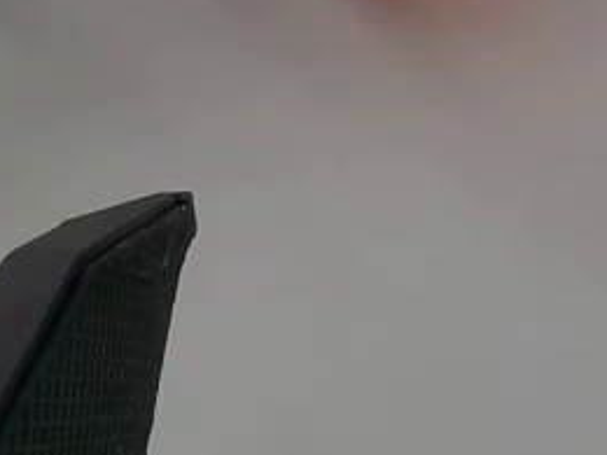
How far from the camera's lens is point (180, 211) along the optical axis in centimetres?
10.2

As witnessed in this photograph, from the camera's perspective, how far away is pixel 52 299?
7.5cm

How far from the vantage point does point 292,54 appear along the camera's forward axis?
280 millimetres

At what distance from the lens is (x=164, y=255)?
0.10 metres

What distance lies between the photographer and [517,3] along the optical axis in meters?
0.29

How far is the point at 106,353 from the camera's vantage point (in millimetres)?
81

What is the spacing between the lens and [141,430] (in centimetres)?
8.8

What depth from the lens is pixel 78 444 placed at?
75 millimetres

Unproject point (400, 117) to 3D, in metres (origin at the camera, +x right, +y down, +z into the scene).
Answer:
(0.028, -0.031, 0.260)

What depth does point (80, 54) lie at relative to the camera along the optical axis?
0.931 ft

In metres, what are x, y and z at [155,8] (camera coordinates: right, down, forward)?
(-0.047, -0.071, 0.297)
